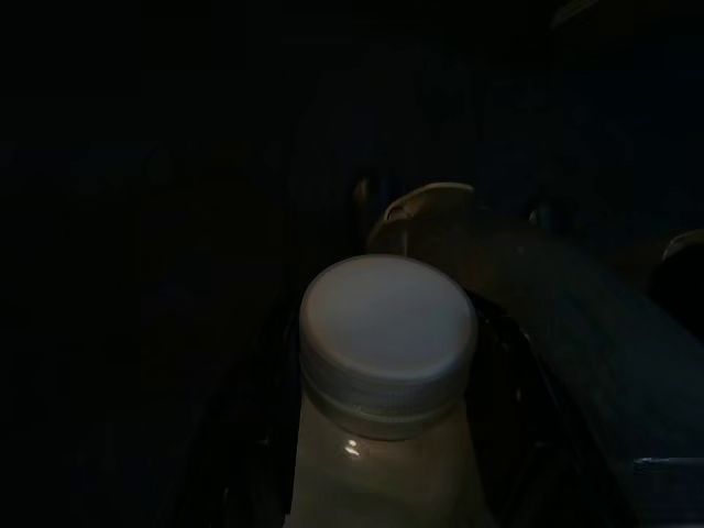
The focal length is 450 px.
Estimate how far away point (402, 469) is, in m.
0.092
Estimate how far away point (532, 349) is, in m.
0.080
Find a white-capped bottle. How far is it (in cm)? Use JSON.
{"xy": [388, 340], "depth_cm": 8.2}
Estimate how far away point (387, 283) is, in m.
0.094
